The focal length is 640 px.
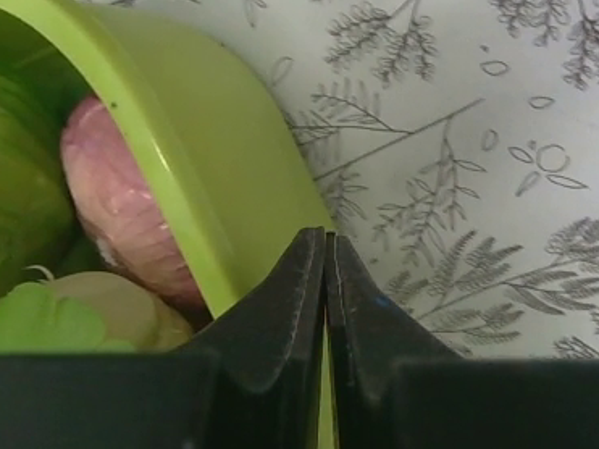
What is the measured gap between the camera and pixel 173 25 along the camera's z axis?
0.186 metres

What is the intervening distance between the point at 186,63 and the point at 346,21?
51 millimetres

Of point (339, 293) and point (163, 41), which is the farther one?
point (163, 41)

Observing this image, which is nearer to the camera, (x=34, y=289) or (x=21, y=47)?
(x=34, y=289)

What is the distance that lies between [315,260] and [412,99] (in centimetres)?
8.1

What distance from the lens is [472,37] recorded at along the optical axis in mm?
167

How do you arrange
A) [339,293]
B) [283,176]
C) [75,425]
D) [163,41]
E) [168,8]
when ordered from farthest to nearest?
[168,8], [283,176], [163,41], [339,293], [75,425]

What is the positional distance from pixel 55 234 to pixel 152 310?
0.151ft

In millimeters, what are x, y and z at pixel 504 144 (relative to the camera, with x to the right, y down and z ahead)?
(58, -22, 174)

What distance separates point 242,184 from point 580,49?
0.303ft

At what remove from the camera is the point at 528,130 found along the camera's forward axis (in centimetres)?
16.9

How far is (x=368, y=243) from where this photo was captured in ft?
0.693

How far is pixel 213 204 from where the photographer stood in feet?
0.468

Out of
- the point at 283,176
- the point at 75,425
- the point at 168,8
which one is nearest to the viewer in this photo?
the point at 75,425

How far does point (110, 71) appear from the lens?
0.427ft

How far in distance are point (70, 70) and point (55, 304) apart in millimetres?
79

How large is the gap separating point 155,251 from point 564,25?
119 mm

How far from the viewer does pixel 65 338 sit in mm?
142

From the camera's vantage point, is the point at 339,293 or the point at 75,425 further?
the point at 339,293

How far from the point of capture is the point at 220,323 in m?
0.092

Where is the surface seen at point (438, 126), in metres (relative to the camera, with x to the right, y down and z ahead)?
(0.041, -0.029, 0.183)

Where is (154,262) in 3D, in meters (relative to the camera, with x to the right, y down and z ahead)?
(-0.037, 0.010, 0.167)

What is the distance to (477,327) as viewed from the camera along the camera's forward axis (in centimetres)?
20.2
